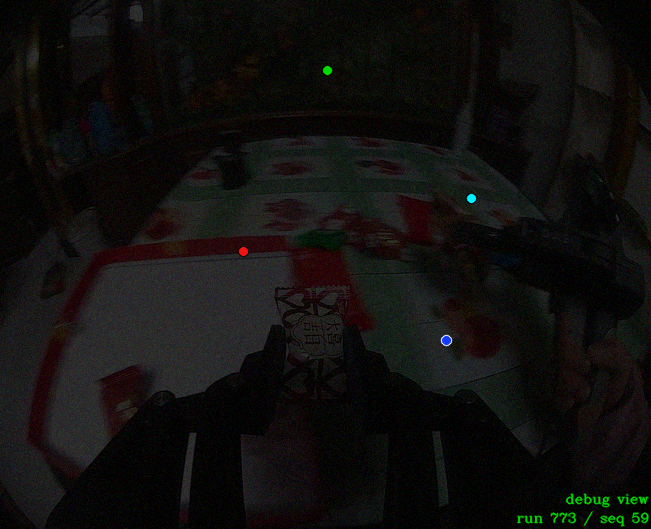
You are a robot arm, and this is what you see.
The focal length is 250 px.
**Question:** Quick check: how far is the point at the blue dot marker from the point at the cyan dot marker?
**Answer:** 0.348 metres.

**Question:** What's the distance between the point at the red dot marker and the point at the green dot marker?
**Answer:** 1.305 metres.

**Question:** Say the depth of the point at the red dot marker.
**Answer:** 0.276 metres.

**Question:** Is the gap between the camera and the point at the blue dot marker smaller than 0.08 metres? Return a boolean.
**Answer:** False

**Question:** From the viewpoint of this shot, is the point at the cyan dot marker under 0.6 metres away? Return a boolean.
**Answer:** True

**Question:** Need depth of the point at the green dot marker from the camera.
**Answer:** 1.047 metres.

